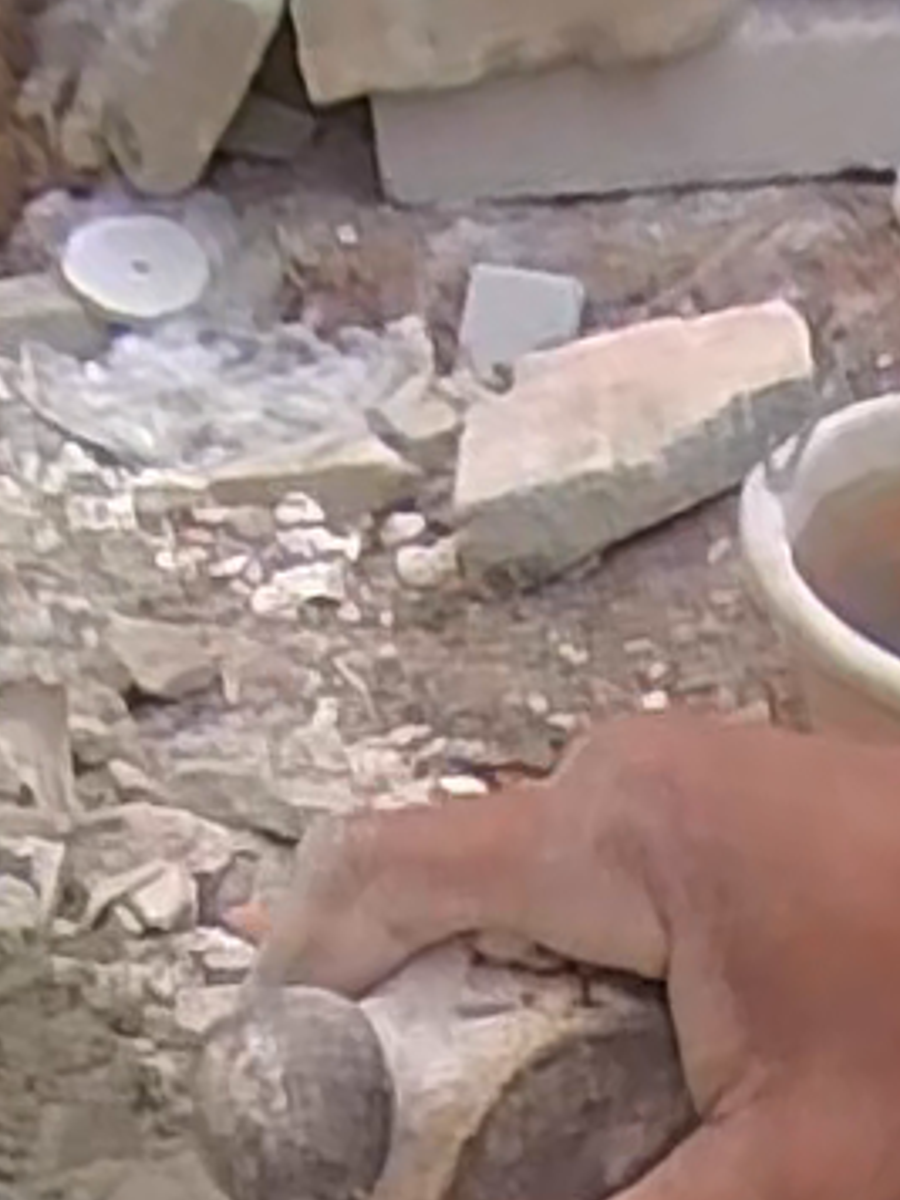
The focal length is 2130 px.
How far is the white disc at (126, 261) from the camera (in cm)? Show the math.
Endpoints: (60, 267), (211, 268)
Real size: about 10.6 cm
Size in pixels = sqrt((211 - 60)^2 + (268 - 267)^2) = 151 px
Distance from the camera = focal length * real size / size in pixels = 2130 * 10.6 / 151 = 149.5 cm
